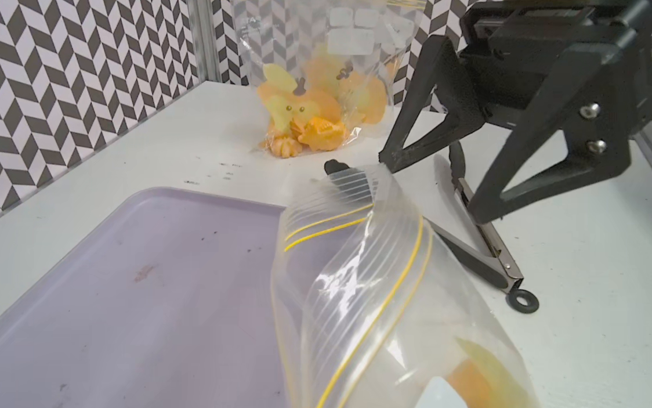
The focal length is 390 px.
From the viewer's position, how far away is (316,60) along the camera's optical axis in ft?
1.573

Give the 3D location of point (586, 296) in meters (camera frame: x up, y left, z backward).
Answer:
(-0.073, -0.214, -0.346)

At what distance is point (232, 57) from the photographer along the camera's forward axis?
0.776 metres

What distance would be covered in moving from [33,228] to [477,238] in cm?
45.1

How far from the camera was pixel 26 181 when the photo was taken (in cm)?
45.1

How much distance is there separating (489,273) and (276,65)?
0.318m

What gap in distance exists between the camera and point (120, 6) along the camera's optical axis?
1.842 feet

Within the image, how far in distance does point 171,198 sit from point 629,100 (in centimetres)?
38.8

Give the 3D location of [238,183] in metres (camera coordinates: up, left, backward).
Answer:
(0.021, 0.104, -0.457)

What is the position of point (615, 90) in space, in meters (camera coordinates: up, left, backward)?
(0.046, -0.125, -0.188)

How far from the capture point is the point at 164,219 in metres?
0.394

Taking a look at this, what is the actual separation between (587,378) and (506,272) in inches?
3.44

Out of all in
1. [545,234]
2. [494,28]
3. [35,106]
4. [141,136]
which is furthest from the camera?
[141,136]

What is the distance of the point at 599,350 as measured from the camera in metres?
0.304

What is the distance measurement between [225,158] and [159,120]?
0.170m

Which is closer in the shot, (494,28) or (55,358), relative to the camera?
(494,28)

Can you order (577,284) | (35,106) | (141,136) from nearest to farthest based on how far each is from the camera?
(577,284)
(35,106)
(141,136)

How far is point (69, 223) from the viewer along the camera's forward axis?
385mm

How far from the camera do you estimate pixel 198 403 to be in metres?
0.243

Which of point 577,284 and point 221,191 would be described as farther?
point 221,191

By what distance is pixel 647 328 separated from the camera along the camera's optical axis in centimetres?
32.4

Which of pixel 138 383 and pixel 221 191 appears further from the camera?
pixel 221 191

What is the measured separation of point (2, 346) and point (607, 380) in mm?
443
